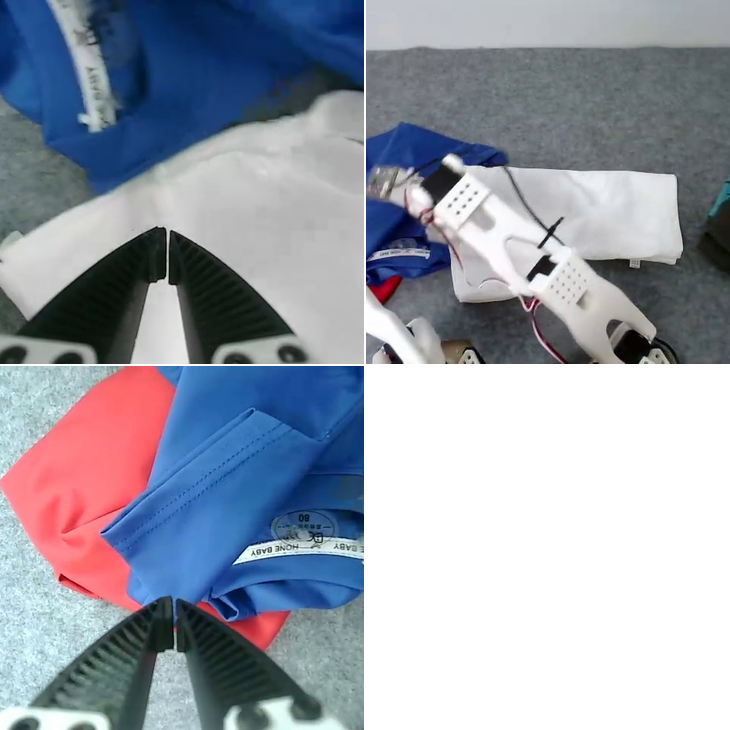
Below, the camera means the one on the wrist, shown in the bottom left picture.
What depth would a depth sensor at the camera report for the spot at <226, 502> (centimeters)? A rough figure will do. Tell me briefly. Close to 18 centimetres.
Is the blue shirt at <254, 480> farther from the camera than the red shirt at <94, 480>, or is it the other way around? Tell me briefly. Looks like the red shirt.
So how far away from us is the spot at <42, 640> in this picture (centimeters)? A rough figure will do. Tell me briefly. About 27 centimetres from the camera.
